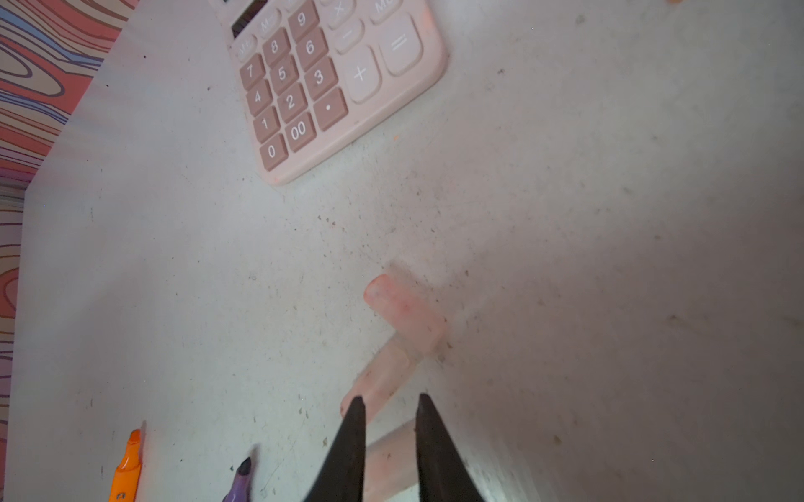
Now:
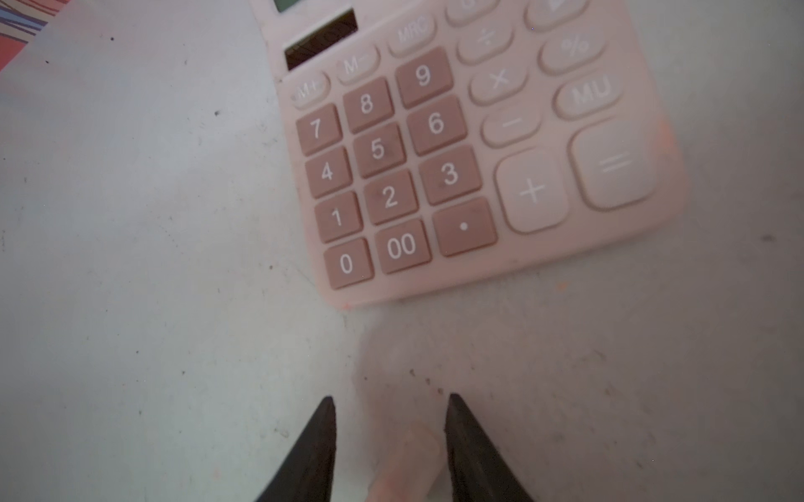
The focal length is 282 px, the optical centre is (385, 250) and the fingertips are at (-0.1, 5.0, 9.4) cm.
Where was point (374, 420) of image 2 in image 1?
[300, 252]
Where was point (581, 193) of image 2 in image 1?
[386, 68]
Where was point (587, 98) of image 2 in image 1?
[382, 6]
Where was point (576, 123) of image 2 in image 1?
[381, 25]
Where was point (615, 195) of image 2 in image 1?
[401, 63]
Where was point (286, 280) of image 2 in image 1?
[251, 184]
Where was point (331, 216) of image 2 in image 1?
[262, 124]
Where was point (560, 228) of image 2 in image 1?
[377, 93]
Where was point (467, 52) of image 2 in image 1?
out of view
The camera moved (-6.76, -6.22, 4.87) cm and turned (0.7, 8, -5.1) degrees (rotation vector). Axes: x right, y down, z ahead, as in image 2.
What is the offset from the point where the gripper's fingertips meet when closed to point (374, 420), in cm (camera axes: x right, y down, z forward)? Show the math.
In image 1: (300, 252)
Lens distortion: small
Without the rotation = (300, 252) rotated by (-0.7, -8, 5.1) degrees = (255, 246)
Shift in y = 246 - 420 = -174 px
Pixels from centre = 246 - 250 = -4 px
Depth = (focal length · move down - pixels from centre · move ahead) / shift = (282 · (-6.22) - (-4) · 4.87) / (-174) = (-1754.04 - (-19.48)) / (-174) = -1734.56 / (-174) = 10.0 cm
Right of the camera ≈ -0.4 cm
Down from the camera ≈ 5.6 cm
From the fingertips = (right, down, depth) - fingertips = (-0.4, 5.6, 10.0) - (-0.1, 5.0, 9.4) = (-0.3, 0.6, 0.6) cm
Would closing now pinch that exact spot? yes
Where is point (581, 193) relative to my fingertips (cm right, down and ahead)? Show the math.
In image 1: (386, 68)
Lens distortion: small
Without the rotation = (386, 68) rotated by (-0.7, -8, 5.1) degrees = (363, 71)
Shift in x = 363 - 581 = -218 px
Pixels from centre = 363 - 385 = -22 px
Depth = (focal length · move right - pixels from centre · move ahead) / shift = (282 · (-6.76) - (-22) · 4.87) / (-218) = (-1906.32 - (-107.14)) / (-218) = -1799.18 / (-218) = 8.3 cm
Right of the camera = (x - centre x) · depth / focal length = (581 - 385) · 8.3 / 282 = 5.8 cm
Down from the camera = (y - centre y) · depth / focal length = (193 - 250) · 8.3 / 282 = -1.7 cm
From the fingertips = (right, down, depth) - fingertips = (5.8, -1.7, 8.3) - (-0.1, 5.0, 9.4) = (5.9, -6.7, -1.1) cm
Would closing now pinch that exact spot? no
